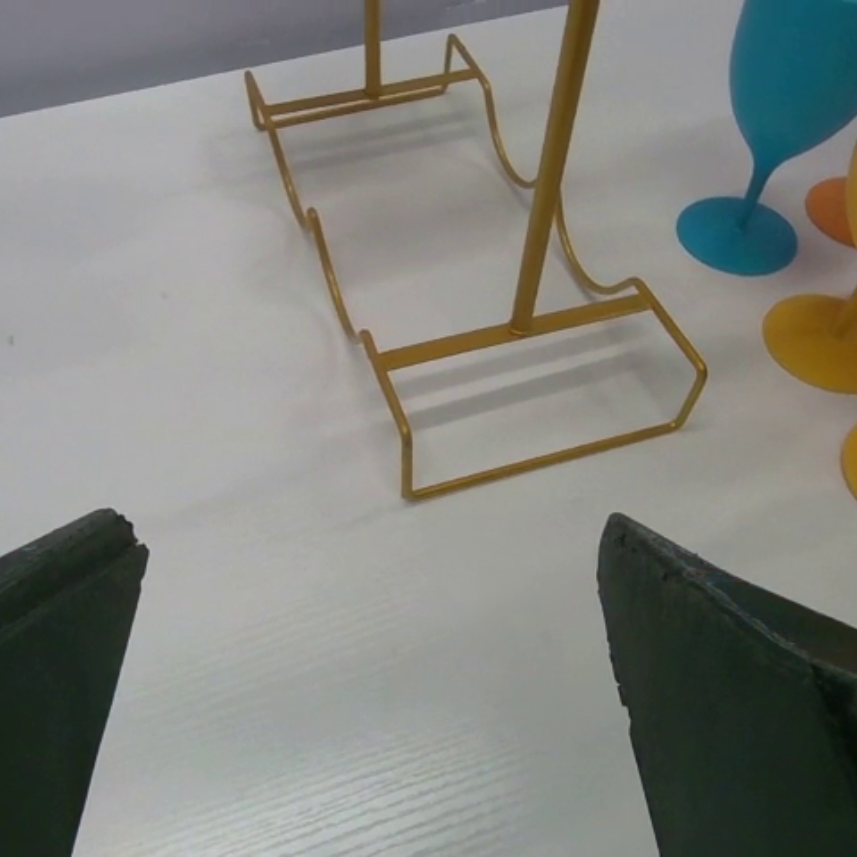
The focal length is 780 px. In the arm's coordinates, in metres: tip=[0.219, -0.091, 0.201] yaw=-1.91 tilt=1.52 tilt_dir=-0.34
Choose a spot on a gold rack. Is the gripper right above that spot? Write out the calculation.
Gold rack: at (381, 93)
Spot straight below the gripper: (390, 772)
Error right in the image ~ -0.008 m
Error up in the image ~ 0.416 m
Image right, in the arm's axes = (cos(yaw), sin(yaw)) = (cos(-1.91), sin(-1.91)) = (-0.333, -0.943)
Image up, in the arm's axes = (-sin(yaw), cos(yaw)) = (0.943, -0.333)
Move = error right * image right + error up * image up = -0.008 * (-0.333, -0.943) + 0.416 * (0.943, -0.333) = (0.395, -0.131) m
New position = tip + move = (0.219, -0.091) + (0.395, -0.131) = (0.614, -0.222) m
Distance to move = sqrt(0.395**2 + (-0.131)**2) = 0.416 m
Lined up (within 0.02 m)? 0.416 >= 0.02, so no
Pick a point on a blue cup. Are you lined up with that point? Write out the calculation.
Blue cup: at (816, 45)
Spot straight below the gripper: (390, 772)
Error right in the image ~ 0.201 m
Error up in the image ~ 0.284 m
Image right, in the arm's axes = (cos(yaw), sin(yaw)) = (cos(-1.91), sin(-1.91)) = (-0.333, -0.943)
Image up, in the arm's axes = (-sin(yaw), cos(yaw)) = (0.943, -0.333)
Move = error right * image right + error up * image up = 0.201 * (-0.333, -0.943) + 0.284 * (0.943, -0.333) = (0.201, -0.284) m
New position = tip + move = (0.219, -0.091) + (0.201, -0.284) = (0.420, -0.375) m
Distance to move = sqrt(0.201**2 + (-0.284)**2) = 0.348 m
Lined up (within 0.02 m)? 0.348 >= 0.02, so no
